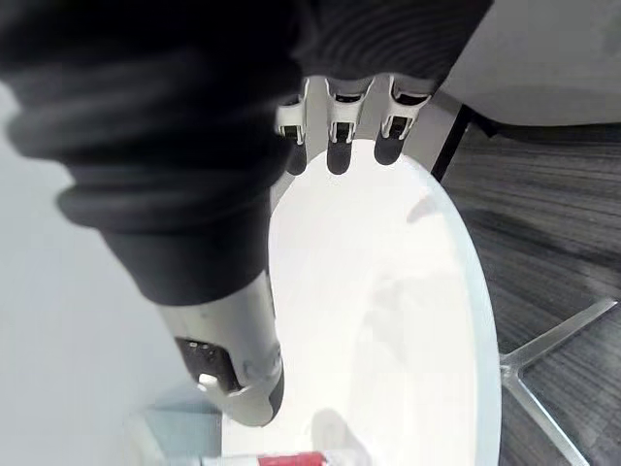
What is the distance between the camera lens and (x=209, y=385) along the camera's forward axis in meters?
0.079

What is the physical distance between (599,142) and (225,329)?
0.922 metres

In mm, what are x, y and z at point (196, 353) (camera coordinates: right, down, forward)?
(-26, 27, 73)

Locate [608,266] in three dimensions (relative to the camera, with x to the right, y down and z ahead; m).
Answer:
(0.607, 0.044, 0.571)

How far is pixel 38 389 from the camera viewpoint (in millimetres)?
630

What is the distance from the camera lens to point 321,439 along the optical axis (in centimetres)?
29.9

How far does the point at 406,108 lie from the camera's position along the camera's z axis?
0.423 ft

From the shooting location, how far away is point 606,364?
52.4 centimetres

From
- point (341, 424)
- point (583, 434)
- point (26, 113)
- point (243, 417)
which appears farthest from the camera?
point (583, 434)

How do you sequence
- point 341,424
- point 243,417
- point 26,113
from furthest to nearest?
point 341,424, point 243,417, point 26,113

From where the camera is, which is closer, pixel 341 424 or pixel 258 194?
pixel 258 194

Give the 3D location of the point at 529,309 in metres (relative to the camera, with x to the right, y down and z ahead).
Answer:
(0.524, 0.150, 0.676)

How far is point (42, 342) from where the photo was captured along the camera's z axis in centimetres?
62.0

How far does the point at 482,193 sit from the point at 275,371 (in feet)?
3.157

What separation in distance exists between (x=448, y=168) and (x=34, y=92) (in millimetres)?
1134

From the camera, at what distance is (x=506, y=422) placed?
636mm

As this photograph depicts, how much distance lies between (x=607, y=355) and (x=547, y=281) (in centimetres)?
18.1

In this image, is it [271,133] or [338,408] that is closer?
[271,133]

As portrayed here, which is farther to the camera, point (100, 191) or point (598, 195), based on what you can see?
point (598, 195)

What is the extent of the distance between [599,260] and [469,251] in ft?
2.137

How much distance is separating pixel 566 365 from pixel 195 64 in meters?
0.812

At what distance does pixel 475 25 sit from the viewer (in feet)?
0.225

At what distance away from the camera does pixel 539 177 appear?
29.07 inches
